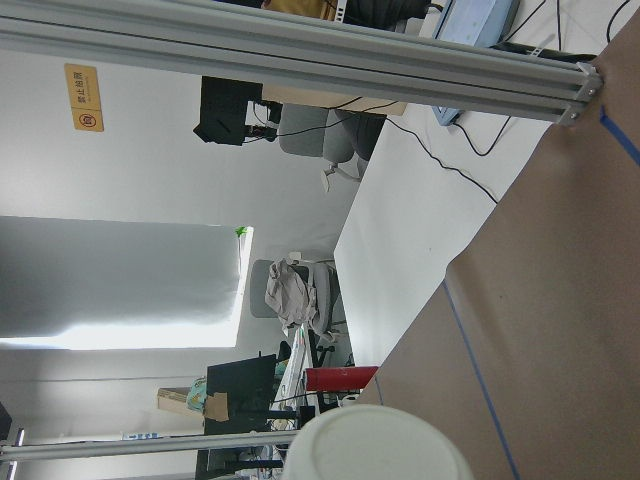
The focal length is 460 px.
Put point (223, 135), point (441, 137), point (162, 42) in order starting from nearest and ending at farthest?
point (162, 42) < point (441, 137) < point (223, 135)

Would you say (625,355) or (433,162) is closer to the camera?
(625,355)

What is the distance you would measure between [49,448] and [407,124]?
1.286 m

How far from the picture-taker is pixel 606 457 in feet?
1.651

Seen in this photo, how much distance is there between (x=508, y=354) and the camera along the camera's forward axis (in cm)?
66.7

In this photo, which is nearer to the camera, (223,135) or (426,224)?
(426,224)

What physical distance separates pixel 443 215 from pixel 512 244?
1.302ft

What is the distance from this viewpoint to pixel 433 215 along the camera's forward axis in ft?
3.621

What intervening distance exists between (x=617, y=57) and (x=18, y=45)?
1.961 feet

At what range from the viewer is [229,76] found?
44.8 centimetres

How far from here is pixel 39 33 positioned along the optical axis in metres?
0.394

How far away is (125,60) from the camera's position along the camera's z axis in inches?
16.66

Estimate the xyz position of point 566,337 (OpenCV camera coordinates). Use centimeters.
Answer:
(30.0, 12.1, 56.4)

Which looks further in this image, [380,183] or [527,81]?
[380,183]

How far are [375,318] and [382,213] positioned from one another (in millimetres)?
323

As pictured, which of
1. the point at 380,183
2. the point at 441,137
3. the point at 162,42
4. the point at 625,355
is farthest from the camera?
the point at 380,183

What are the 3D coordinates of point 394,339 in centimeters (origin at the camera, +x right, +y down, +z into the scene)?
(20.4, 28.1, 128.6)

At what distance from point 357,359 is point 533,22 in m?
1.118

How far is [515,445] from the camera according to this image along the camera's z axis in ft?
2.115

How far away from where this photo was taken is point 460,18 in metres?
0.962

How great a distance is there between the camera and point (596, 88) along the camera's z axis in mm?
521

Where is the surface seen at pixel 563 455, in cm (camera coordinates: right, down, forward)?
(29.5, 26.5, 56.2)

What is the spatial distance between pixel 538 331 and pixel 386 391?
539 mm
